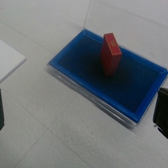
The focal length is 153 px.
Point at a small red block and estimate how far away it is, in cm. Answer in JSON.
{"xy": [110, 53], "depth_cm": 15.9}
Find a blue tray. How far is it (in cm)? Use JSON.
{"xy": [145, 101], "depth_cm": 17.3}
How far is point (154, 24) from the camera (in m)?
0.25
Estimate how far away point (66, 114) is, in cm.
19.0
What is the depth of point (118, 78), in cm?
19.1
